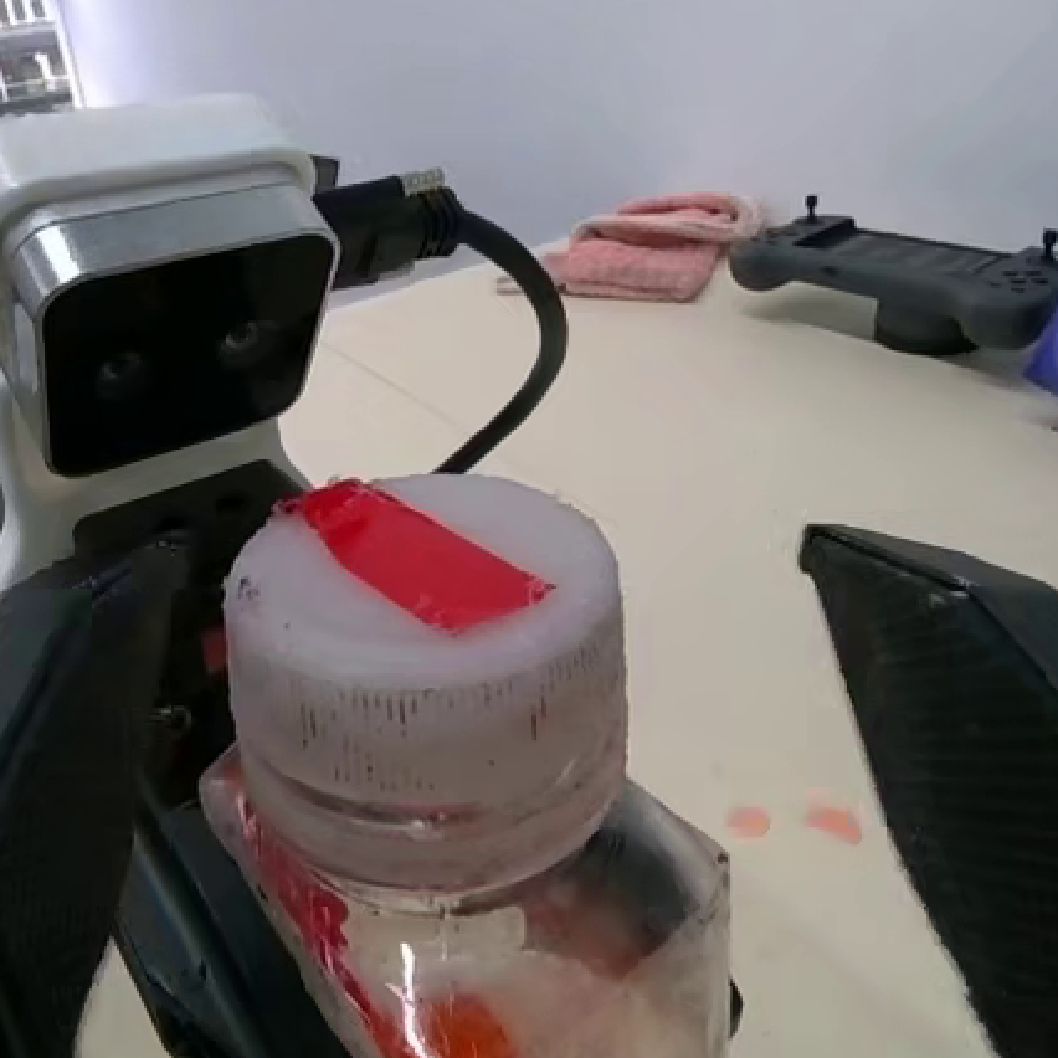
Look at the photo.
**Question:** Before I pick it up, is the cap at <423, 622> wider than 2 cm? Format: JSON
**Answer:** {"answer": true}

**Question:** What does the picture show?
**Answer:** A close view of a clear container with a white lid marked by red tape between black gripper jaws, with a camera-like device, a pink cloth and a dark handheld controller on a pale table behind it.

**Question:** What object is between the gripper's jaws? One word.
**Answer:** Bottle

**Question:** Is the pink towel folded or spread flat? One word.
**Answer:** Folded

